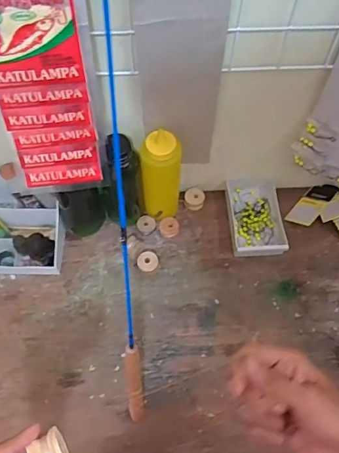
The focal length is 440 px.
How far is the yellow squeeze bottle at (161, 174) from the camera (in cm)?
68.4
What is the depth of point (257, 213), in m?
0.74
